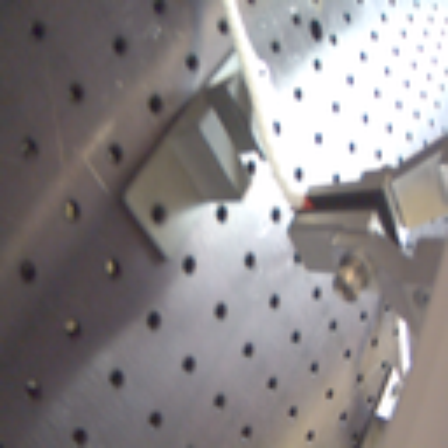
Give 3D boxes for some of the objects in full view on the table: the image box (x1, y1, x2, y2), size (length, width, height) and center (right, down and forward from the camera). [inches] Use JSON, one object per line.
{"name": "gray metal bracket", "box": [122, 77, 256, 259], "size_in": [2.0, 1.1, 1.1], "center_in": [-0.4, -0.6, 5.8]}

